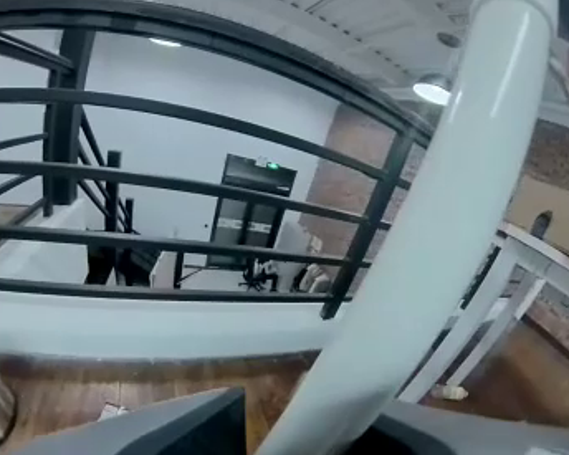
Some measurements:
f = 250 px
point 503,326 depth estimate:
0.81 meters.
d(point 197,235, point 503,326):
5.53 meters.
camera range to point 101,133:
3.84 meters.
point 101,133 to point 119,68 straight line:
1.20 meters.
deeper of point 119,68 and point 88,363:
Point 119,68.
